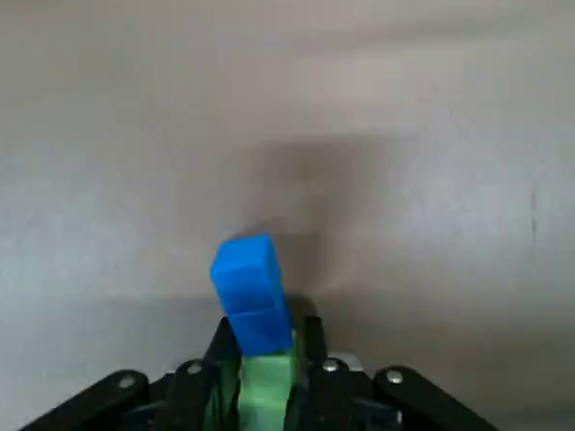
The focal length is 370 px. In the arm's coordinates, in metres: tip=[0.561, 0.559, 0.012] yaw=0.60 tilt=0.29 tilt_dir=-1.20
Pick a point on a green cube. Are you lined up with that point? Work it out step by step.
Green cube: at (264, 383)
Going straight down, the gripper lands at: (274, 332)
Gap right in the picture ≈ 0.000 m
Gap up in the picture ≈ 0.005 m (measured parallel to the ground, though from here the point appears below the landing spot)
Picture right, in the arm's axes = (cos(yaw), sin(yaw)) = (cos(0.60), sin(0.60)) = (0.825, 0.565)
Picture up, in the arm's axes = (-sin(yaw), cos(yaw)) = (-0.565, 0.825)
Move = gap right × picture right + gap up × picture up = 0.000 × (0.825, 0.565) + 0.005 × (-0.565, 0.825) = (-0.003, 0.004) m
New position = tip + move = (0.561, 0.559) + (-0.003, 0.004) = (0.558, 0.563) m
Length of the move = √((-0.003)² + 0.004²) = 0.005 m
Lined up (within 0.02 m)? 0.005 < 0.02, so yes
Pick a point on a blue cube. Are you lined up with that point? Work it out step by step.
Blue cube: at (250, 293)
Going straight down, the gripper lands at: (274, 332)
Gap right in the picture ≈ -0.003 m
Gap up in the picture ≈ 0.037 m
Picture right, in the arm's axes = (cos(yaw), sin(yaw)) = (cos(0.60), sin(0.60)) = (0.825, 0.565)
Picture up, in the arm's axes = (-sin(yaw), cos(yaw)) = (-0.565, 0.825)
Move = gap right × picture right + gap up × picture up = -0.003 × (0.825, 0.565) + 0.037 × (-0.565, 0.825) = (-0.023, 0.029) m
New position = tip + move = (0.561, 0.559) + (-0.023, 0.029) = (0.538, 0.588) m
Length of the move = √((-0.023)² + 0.029²) = 0.037 m
Lined up (within 0.02 m)? 0.037 ≥ 0.02, so no
